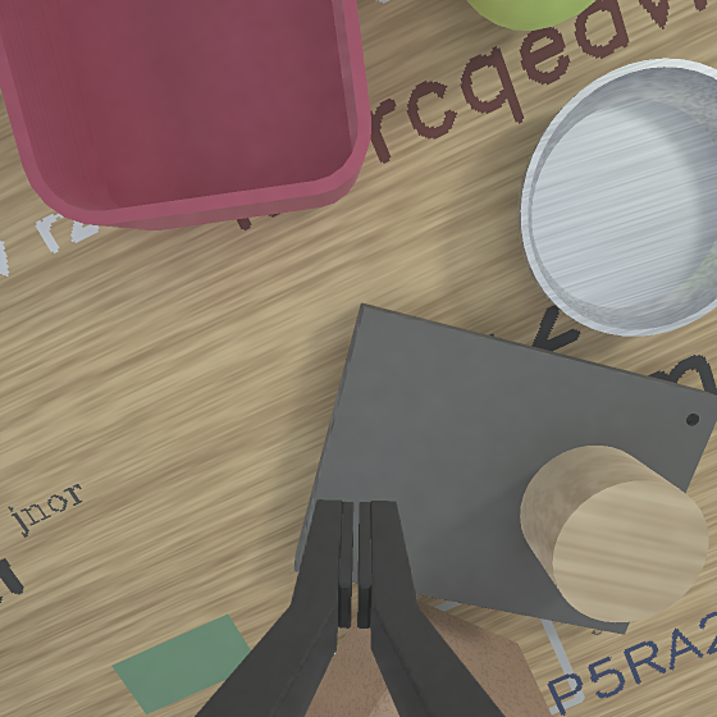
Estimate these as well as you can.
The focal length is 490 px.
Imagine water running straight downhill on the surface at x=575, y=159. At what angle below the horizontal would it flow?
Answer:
0 degrees
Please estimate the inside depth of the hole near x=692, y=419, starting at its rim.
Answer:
3 millimeters
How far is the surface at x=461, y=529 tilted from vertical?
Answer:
90 degrees
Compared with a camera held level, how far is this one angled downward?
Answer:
77 degrees
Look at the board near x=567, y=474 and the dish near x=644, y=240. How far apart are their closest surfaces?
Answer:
11 millimeters
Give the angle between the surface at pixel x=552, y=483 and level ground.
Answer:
90 degrees
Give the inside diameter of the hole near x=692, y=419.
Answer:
4 millimeters
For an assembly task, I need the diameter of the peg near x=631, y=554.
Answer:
46 millimeters
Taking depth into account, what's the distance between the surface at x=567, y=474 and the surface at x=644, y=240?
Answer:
78 millimeters
